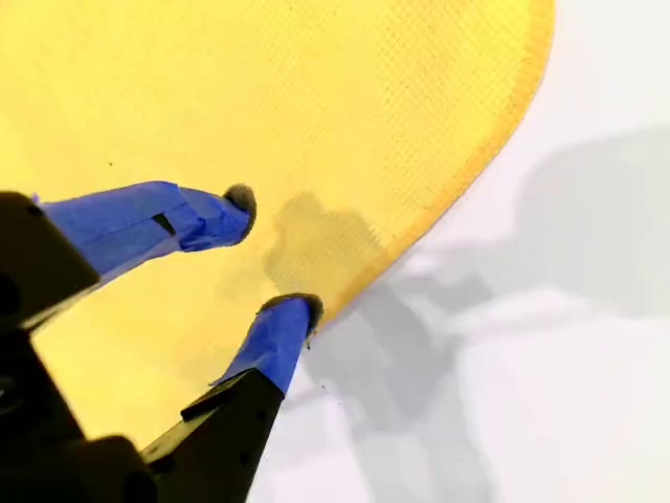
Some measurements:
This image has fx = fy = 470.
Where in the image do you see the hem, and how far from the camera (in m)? 507,116, 0.14 m
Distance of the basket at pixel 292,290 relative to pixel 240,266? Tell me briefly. This photo doesn't show any basket.
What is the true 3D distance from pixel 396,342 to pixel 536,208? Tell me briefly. As the crow flies, pixel 396,342 to pixel 536,208 is 0.07 m.
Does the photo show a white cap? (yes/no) No
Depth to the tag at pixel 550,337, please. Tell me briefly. I can't find the tag in this picture.
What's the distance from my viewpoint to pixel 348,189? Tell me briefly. The camera sees pixel 348,189 at a depth of 0.17 m.
